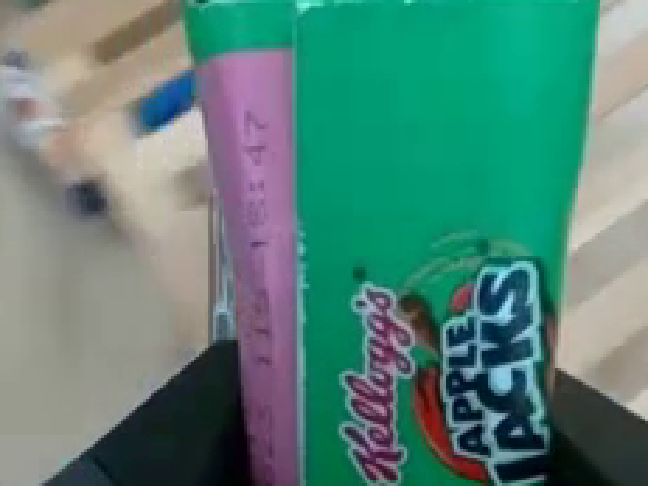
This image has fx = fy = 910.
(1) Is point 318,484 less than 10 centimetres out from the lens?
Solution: yep
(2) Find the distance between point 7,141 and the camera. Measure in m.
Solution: ~0.435 metres
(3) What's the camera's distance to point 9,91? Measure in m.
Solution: ~0.396 metres
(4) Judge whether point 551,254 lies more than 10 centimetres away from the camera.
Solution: nope
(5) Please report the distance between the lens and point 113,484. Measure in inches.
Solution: ~2.7 inches
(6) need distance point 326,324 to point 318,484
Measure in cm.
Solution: ~1.3 centimetres
